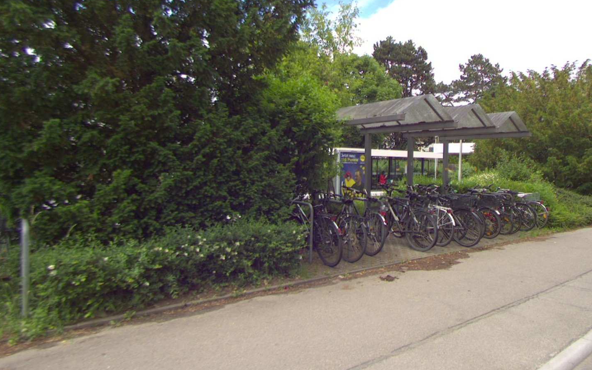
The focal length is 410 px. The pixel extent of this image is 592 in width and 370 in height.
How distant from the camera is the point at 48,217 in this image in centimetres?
438

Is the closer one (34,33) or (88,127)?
(34,33)

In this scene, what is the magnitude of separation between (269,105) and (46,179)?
320 centimetres

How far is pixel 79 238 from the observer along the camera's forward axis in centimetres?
442

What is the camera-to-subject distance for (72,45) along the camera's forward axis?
4884 millimetres

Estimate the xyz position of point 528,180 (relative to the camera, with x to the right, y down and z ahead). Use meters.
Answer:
(6.73, -0.12, 11.39)

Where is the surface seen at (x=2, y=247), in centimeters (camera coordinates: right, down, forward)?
(-315, 65, 473)

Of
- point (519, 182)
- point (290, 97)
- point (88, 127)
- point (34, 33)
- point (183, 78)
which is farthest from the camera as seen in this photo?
point (519, 182)

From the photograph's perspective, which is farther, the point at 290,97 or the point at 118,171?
the point at 290,97

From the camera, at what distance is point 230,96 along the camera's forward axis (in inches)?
237

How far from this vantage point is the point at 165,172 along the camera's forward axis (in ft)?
15.5

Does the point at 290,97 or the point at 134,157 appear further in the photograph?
the point at 290,97

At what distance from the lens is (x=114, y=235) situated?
4.61m

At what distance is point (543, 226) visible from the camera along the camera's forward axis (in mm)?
10136

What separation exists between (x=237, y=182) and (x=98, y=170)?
1.71m

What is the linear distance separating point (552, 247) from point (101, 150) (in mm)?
7835

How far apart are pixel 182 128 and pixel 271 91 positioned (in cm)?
287

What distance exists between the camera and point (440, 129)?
9.27m

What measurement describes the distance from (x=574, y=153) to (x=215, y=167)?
12.5m

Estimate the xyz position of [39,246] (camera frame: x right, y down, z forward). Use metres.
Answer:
(-2.78, 0.64, 4.75)

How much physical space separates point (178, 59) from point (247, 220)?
80.6 inches

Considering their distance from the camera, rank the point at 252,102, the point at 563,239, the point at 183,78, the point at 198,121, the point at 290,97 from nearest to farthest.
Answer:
the point at 198,121, the point at 183,78, the point at 252,102, the point at 290,97, the point at 563,239

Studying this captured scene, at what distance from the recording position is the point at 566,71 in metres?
14.0
